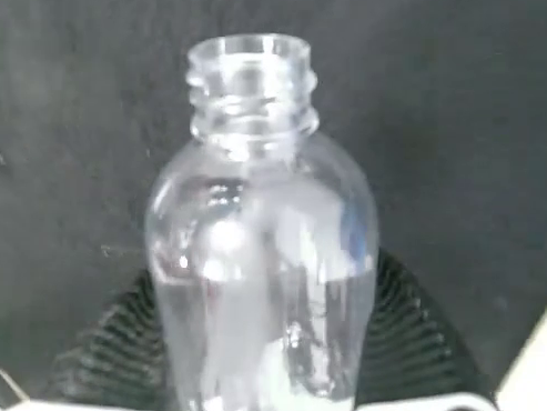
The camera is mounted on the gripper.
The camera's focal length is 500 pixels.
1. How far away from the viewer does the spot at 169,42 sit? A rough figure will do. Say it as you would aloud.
fifteen centimetres
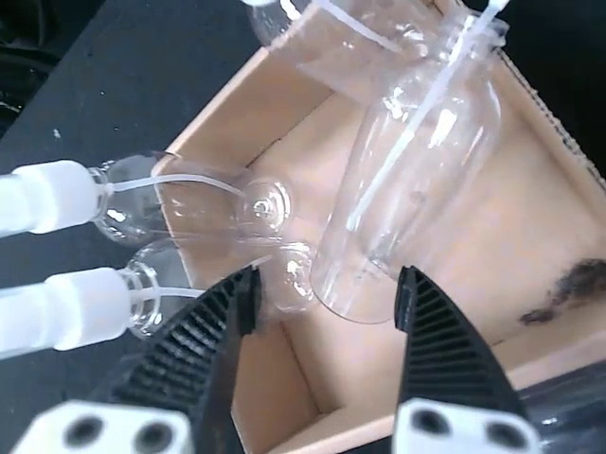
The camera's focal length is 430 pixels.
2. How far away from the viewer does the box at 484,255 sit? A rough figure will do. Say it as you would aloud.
eighteen centimetres
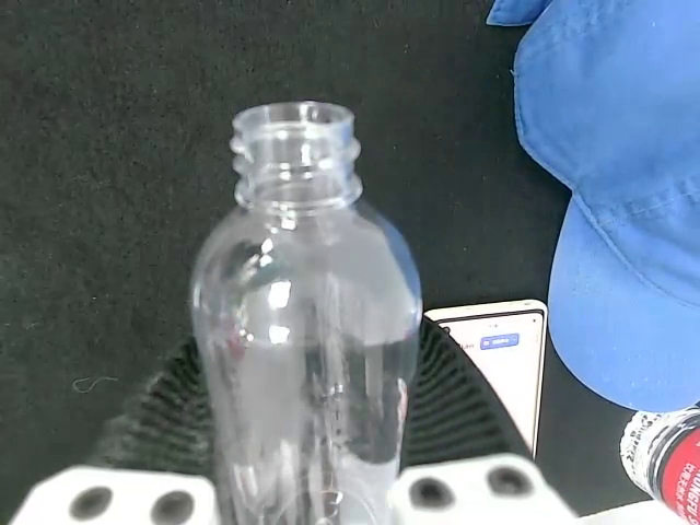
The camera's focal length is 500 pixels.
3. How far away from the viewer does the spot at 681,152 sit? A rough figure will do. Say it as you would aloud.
nineteen centimetres
